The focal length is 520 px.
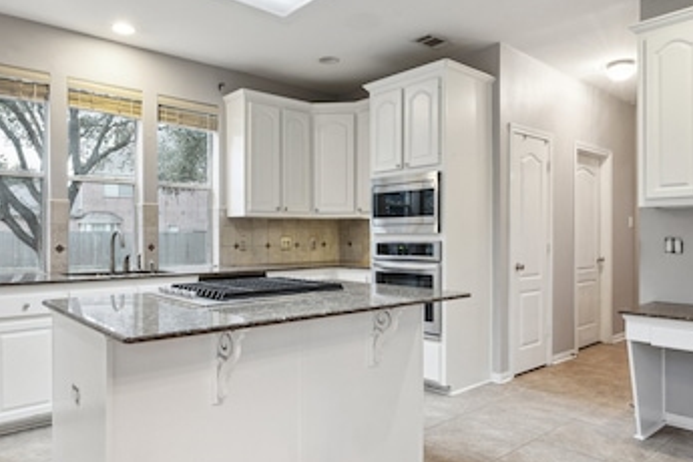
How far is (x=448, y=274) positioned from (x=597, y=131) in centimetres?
297

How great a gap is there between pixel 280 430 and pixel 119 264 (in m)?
2.74

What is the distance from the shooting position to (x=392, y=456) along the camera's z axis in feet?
8.62

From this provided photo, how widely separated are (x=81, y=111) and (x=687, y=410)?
4.86 metres

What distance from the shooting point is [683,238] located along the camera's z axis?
353 cm

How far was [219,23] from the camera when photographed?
3963mm

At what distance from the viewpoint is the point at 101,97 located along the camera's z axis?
4187 mm

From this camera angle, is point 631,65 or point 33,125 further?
point 631,65

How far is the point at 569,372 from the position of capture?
15.8 ft

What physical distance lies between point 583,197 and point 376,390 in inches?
165

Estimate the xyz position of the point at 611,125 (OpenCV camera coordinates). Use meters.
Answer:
(2.98, -1.19, 6.17)

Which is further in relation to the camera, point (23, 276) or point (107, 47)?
point (107, 47)

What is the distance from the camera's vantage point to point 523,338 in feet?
15.5

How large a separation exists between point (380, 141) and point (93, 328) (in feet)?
10.9

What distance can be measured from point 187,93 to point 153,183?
914mm

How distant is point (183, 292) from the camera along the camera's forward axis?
243cm

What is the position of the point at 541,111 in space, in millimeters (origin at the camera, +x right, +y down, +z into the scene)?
(1794, -1107, 5028)

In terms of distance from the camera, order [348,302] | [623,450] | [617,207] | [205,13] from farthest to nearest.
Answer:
1. [617,207]
2. [205,13]
3. [623,450]
4. [348,302]

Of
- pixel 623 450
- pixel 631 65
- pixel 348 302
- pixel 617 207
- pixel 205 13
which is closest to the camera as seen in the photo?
pixel 348 302

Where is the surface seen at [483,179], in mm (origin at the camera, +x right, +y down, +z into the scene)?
(1131, -425, 4500)

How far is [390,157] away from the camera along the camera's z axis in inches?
177

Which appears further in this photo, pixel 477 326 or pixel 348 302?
pixel 477 326

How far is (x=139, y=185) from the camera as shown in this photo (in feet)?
14.3
